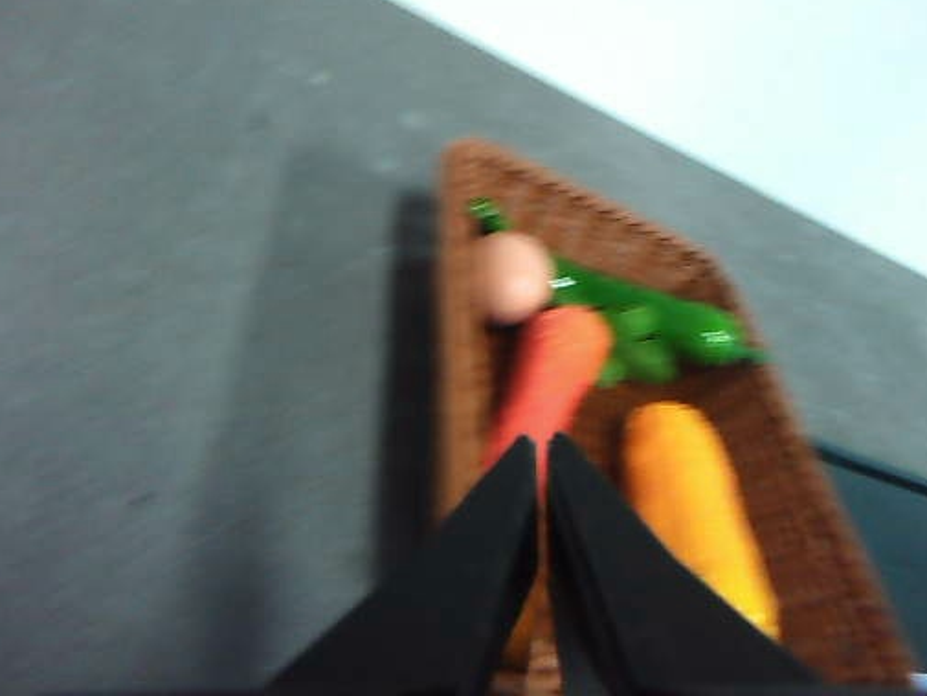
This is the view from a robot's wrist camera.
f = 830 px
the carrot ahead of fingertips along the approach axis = 8.5 inches.
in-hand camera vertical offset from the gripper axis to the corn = 5.5 inches down.
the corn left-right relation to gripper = Right.
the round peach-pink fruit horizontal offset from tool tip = 0.6 inches to the left.
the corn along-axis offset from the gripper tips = 6.6 inches.
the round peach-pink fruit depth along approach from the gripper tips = 10.4 inches.
